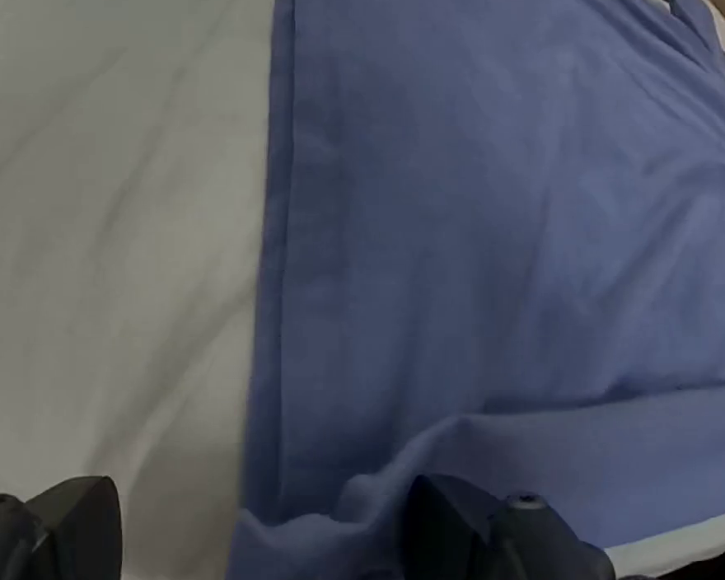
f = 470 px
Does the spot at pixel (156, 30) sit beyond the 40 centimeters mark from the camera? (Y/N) N
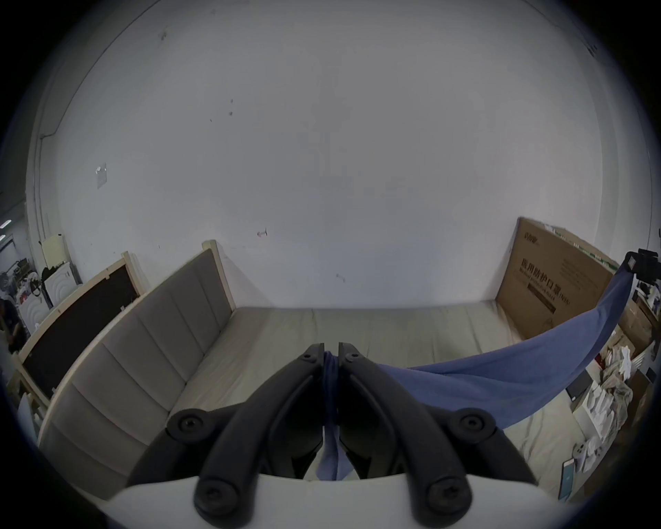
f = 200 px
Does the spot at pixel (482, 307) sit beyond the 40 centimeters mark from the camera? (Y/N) Y
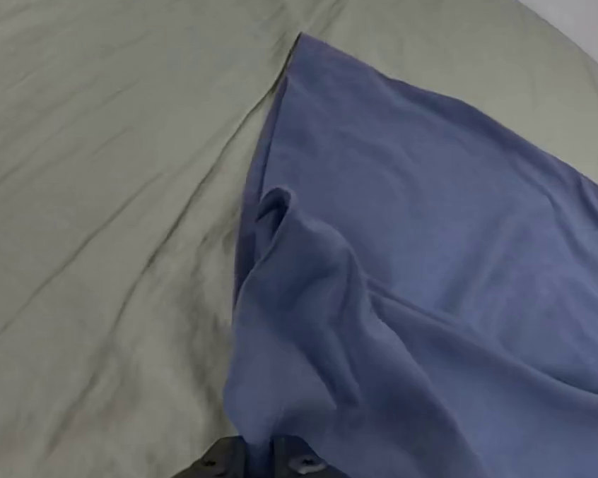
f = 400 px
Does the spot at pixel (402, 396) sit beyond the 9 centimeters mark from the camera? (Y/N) Y
